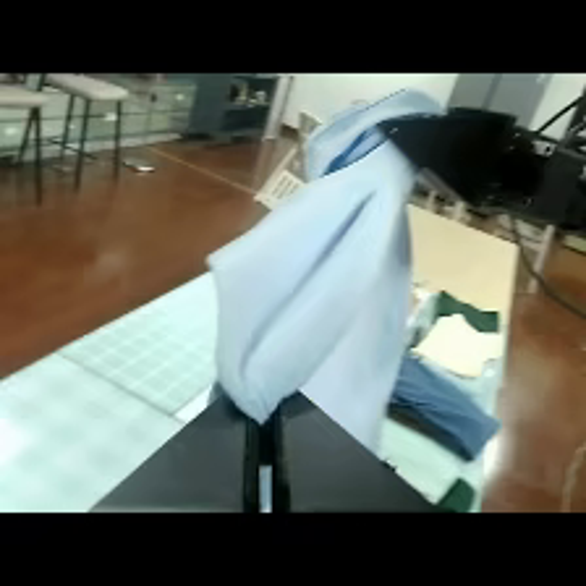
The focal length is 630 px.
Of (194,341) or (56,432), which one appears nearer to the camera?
(56,432)

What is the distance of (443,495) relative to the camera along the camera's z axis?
1.138m

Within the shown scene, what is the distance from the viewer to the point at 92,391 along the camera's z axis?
3.579 ft

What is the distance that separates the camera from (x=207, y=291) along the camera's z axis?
61.30 inches

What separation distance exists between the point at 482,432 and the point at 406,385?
185 millimetres

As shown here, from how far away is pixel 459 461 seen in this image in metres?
1.255

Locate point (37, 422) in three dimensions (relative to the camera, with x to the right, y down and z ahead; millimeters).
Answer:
(-368, 187, 984)

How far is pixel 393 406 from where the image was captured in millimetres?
1356

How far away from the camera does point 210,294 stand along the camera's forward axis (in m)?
1.545

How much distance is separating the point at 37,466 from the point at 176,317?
0.545 m

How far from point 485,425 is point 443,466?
0.196 m

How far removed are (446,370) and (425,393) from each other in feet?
0.682

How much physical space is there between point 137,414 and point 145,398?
46mm

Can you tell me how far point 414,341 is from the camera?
5.458 feet

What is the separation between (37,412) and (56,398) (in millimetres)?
46

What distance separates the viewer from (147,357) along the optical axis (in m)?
1.230

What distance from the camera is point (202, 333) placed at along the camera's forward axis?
137.2 cm

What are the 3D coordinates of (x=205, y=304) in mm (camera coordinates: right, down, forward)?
(-161, 4, 1492)

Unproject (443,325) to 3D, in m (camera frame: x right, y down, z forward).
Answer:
(0.492, 0.065, 1.818)
